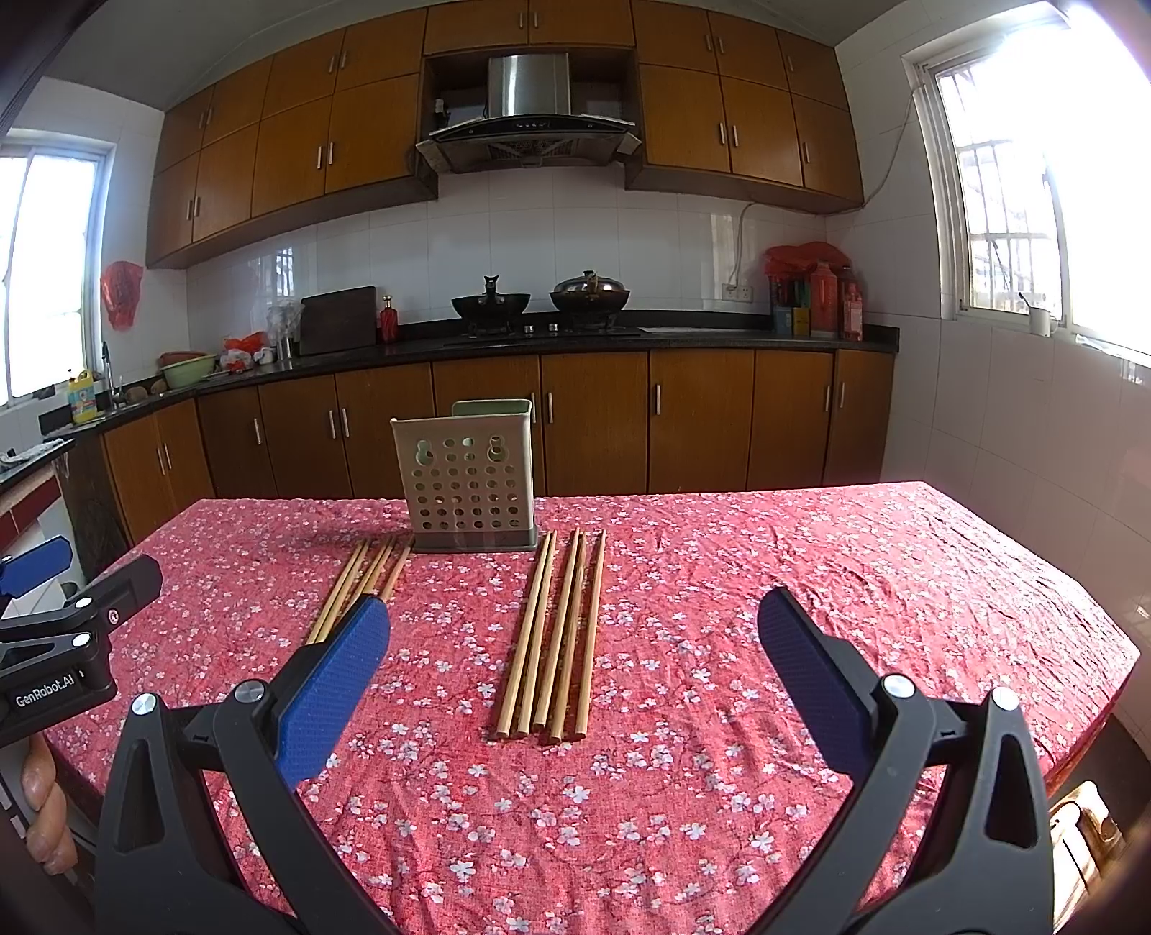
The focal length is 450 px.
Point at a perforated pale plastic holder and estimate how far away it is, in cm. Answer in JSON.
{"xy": [465, 465], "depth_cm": 40.9}
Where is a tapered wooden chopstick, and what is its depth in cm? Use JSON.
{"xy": [597, 579], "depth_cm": 38.5}
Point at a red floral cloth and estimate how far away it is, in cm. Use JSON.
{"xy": [697, 793], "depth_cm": 18.4}
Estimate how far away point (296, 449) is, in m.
1.497
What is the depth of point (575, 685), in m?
0.271
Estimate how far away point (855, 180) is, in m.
1.466
